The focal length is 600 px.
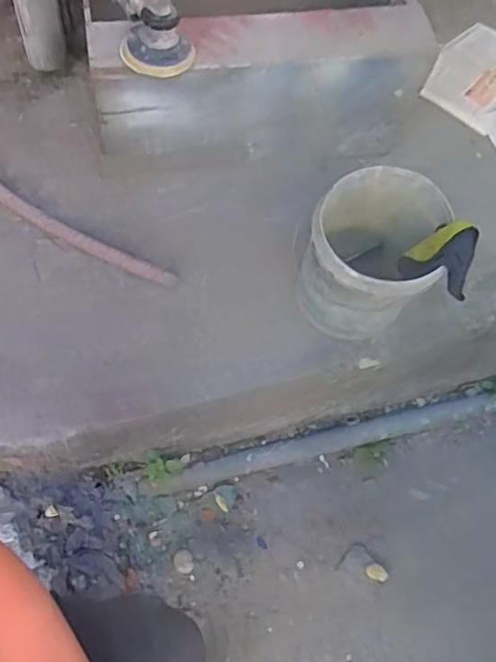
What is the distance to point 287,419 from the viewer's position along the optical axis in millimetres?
1436

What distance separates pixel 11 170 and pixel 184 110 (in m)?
0.438

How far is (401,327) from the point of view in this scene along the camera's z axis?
52.44 inches

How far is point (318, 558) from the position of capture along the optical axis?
1.416 metres

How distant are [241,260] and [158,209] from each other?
22.6cm

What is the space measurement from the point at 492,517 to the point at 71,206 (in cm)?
126.0

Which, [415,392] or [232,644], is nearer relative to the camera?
[232,644]

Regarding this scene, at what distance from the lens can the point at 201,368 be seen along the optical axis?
121.7 cm

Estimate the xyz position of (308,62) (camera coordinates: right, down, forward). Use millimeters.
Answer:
(119, -550, 1251)

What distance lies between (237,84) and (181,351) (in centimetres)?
56.7

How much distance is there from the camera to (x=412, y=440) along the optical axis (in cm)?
156.4

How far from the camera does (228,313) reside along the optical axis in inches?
50.69

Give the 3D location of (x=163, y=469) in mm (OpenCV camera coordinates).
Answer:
(-194, 311, 1322)

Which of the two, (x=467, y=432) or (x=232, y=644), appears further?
(x=467, y=432)

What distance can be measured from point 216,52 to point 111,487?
3.160 ft

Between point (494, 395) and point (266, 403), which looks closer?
point (266, 403)

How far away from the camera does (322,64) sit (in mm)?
1266

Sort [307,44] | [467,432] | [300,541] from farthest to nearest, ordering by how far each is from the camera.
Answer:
[467,432]
[300,541]
[307,44]

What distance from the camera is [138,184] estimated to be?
1.384m

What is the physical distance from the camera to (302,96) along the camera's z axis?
130.9 cm

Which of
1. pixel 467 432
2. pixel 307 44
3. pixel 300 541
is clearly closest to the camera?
pixel 307 44

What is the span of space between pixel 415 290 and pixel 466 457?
26.40 inches

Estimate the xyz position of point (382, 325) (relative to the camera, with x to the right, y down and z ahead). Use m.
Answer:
(0.282, -0.011, 1.317)
